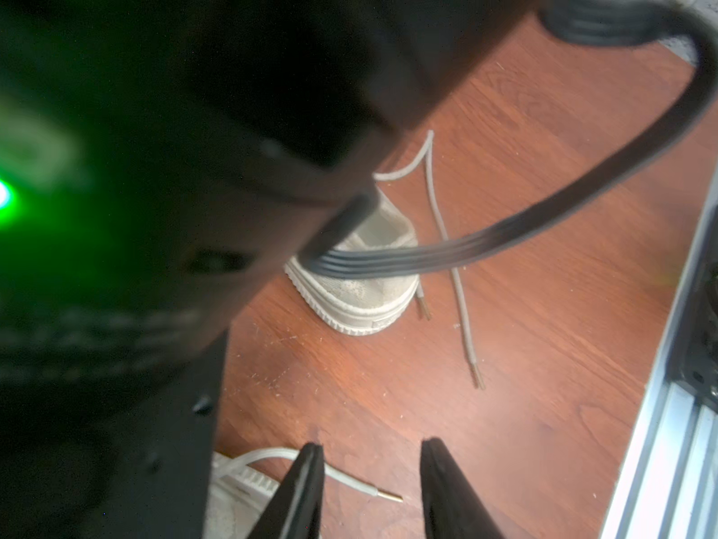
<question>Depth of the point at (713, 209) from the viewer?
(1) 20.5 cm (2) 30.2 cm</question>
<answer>2</answer>
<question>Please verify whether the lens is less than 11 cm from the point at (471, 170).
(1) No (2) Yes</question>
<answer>1</answer>
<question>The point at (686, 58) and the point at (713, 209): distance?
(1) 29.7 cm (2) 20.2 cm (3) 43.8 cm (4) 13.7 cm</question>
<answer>2</answer>
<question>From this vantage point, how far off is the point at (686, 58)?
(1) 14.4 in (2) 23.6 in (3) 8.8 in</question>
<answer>1</answer>
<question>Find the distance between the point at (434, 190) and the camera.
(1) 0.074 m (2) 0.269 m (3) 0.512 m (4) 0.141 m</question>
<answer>2</answer>
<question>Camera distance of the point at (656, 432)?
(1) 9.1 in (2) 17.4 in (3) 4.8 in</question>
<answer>1</answer>
